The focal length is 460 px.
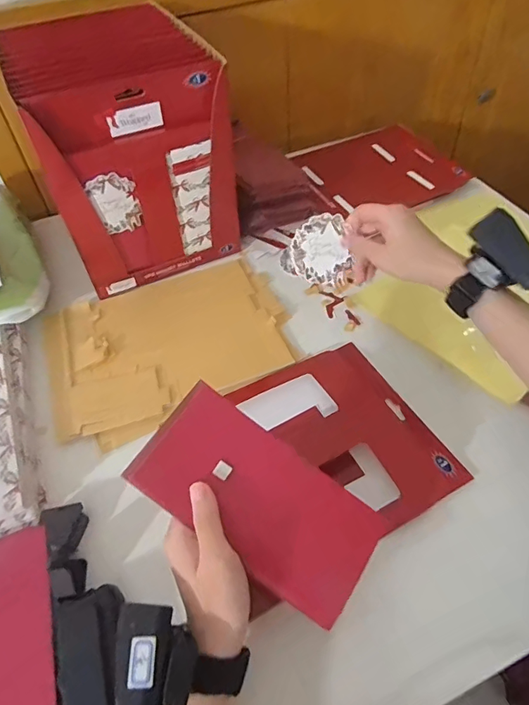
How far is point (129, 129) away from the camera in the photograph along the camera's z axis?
47.4 centimetres

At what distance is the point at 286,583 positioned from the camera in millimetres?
326

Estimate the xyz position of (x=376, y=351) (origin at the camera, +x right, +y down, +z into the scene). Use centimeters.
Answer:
(12.9, -0.1, 53.2)

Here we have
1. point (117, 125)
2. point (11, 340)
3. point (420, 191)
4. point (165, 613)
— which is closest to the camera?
point (165, 613)

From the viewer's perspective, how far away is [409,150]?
761 mm

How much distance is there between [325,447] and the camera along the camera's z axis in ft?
1.524

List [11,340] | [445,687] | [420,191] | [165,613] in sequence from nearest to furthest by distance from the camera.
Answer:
1. [165,613]
2. [445,687]
3. [11,340]
4. [420,191]

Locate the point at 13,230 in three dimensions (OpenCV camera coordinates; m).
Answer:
(-0.323, -0.157, 0.595)

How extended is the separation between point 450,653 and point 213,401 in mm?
264

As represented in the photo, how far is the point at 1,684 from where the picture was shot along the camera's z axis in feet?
1.499

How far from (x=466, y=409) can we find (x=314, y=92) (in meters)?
0.585

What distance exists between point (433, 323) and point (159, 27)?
462mm

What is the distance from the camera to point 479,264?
384 millimetres

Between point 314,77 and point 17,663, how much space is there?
2.893ft

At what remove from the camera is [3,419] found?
458 millimetres

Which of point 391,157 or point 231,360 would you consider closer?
point 231,360

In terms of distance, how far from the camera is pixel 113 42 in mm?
519

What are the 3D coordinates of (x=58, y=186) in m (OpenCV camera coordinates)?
(-0.212, -0.170, 0.477)

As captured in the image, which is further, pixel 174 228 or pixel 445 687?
pixel 174 228

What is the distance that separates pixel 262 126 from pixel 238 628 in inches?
29.58

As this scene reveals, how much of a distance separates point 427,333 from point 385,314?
0.055 meters

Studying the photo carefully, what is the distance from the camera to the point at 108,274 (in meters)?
0.571
